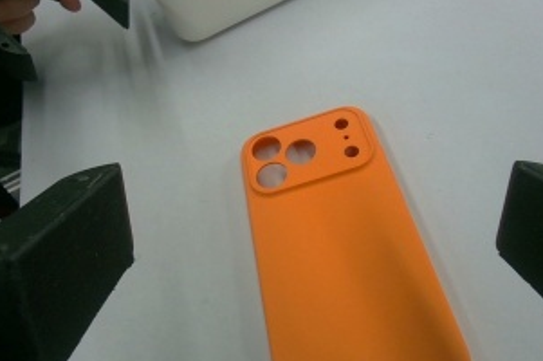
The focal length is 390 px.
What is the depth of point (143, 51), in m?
0.328
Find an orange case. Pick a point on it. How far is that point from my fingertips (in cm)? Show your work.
Where the fingertips would meet: at (317, 208), depth ≈ 11.2 cm
Orange case: at (367, 343), depth ≈ 15.2 cm
Forward = object depth - fingertip depth = 15.2 - 11.2 = 4.0 cm
Right of the fingertips ≈ 2.3 cm
Down from the fingertips ≈ 5.5 cm
Distance = sqrt(forward^2 + right^2 + down^2) = sqrt(4.0^2 + 2.3^2 + 5.5^2) = 7.2 cm
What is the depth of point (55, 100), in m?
0.323
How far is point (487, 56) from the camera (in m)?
0.232
